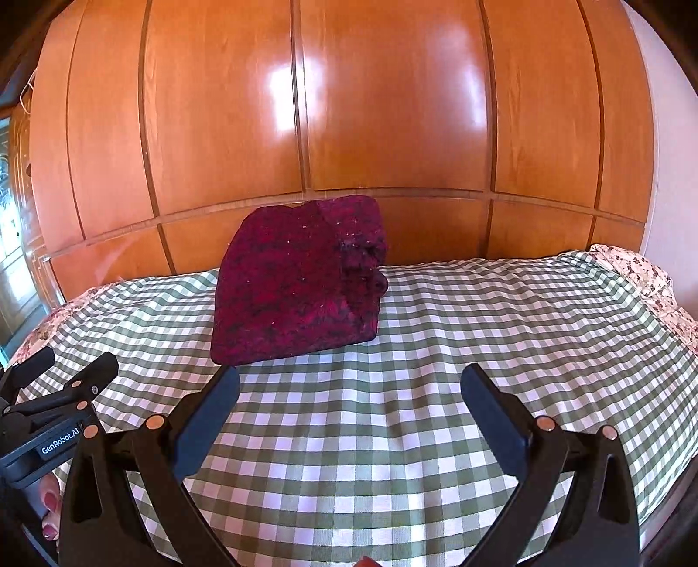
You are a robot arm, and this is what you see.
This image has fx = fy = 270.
- does the wooden panelling located at (393, 109) sit further than 620 mm away from the lens
Reply YES or NO.
- NO.
- Which lies at a shorter distance from the camera: point (449, 148) or point (326, 430)?
- Point (326, 430).
- How far does the camera sit from point (559, 411) (millimetres)?
- 206 mm.
- Estimate the distance between the camera and point (566, 285). Measure in millimetres.
- 430 mm.
- Let me check the distance from point (449, 148) to point (278, 69). Measure in millimetres.
- 383 mm.
- Point (278, 69) and point (539, 189): which one is nearer to the camera?
- Point (278, 69).
